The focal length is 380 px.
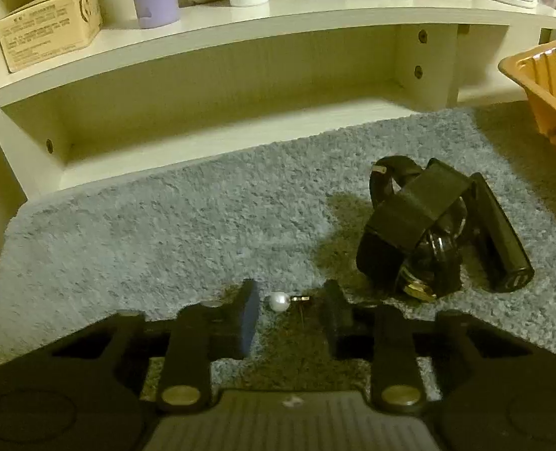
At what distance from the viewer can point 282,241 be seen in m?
0.198

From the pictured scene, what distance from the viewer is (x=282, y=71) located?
0.315 metres

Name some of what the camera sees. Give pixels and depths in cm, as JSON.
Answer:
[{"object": "black watch", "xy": [418, 231], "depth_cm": 14.5}, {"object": "cream shelf", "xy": [252, 24], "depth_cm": 19.7}, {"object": "black tube", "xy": [501, 241], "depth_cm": 16.6}, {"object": "grey mat", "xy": [181, 226], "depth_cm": 21.2}, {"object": "pearl earring", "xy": [278, 302], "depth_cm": 16.5}, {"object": "small box", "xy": [48, 27], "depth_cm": 17.8}]

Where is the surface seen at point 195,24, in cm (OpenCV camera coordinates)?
(-5.1, -12.0, 20.0)

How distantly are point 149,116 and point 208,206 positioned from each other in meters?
0.143

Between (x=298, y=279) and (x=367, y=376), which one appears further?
(x=298, y=279)

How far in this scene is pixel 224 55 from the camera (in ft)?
0.961

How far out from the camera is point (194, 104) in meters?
0.315

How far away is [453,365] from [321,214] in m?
0.142

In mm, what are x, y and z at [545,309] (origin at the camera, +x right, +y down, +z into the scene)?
(131, 44, 149)

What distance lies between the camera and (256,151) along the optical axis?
25.7cm

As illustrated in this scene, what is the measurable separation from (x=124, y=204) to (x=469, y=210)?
0.665ft

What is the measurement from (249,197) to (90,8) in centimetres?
17.0

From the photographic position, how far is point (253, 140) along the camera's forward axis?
283mm

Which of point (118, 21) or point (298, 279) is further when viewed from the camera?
point (118, 21)

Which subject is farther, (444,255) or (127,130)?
(127,130)

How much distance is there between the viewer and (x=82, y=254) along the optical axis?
200 millimetres

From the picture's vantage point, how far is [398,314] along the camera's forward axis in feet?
0.314
